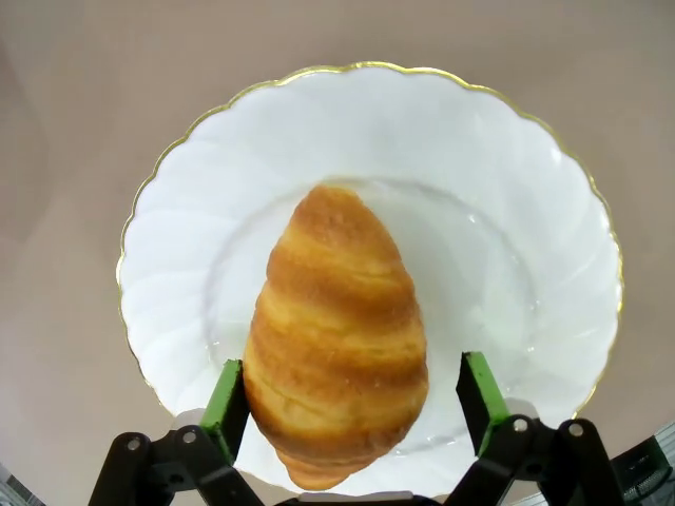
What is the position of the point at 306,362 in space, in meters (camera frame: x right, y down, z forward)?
(-0.010, 0.031, 0.115)

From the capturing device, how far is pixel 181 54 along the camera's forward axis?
4.75 inches

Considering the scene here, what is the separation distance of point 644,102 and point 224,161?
165mm

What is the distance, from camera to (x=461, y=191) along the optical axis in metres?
0.12

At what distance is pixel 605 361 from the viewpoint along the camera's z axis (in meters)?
0.14

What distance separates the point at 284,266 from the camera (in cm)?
11.9

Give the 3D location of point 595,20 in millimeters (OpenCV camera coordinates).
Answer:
(96, -90, 98)

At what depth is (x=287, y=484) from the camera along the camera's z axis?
19.4 cm

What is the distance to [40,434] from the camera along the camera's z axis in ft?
0.82

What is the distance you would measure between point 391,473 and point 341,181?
0.519ft

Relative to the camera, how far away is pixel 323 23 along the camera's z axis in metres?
0.11

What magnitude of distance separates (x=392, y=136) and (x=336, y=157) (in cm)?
1.9

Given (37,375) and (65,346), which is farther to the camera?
(37,375)

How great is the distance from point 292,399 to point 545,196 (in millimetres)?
109

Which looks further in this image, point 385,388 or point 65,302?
point 65,302

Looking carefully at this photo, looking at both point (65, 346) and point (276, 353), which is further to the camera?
point (65, 346)

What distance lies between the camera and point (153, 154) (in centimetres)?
13.8
